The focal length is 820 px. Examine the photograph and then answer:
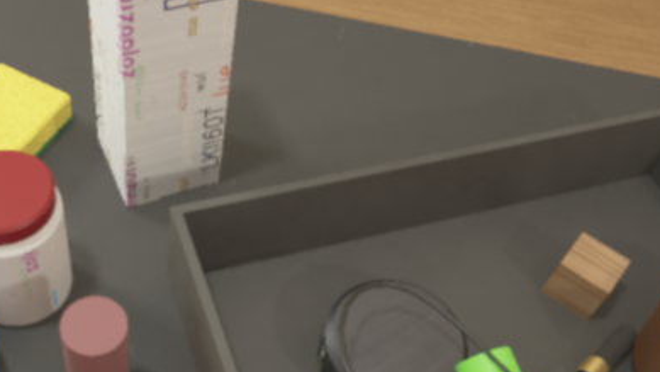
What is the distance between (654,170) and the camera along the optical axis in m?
0.653

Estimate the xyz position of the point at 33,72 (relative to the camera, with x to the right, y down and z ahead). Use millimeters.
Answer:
(-232, -89, 622)

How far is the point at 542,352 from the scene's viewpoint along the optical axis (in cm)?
54.1

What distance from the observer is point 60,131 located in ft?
1.917

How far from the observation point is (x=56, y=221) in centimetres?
44.3

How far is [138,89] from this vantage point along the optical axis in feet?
1.556

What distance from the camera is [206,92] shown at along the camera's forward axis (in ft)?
1.656

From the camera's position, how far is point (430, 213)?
580 mm

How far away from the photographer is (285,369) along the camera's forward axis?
1.638 ft

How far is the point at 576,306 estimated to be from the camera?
0.561 meters
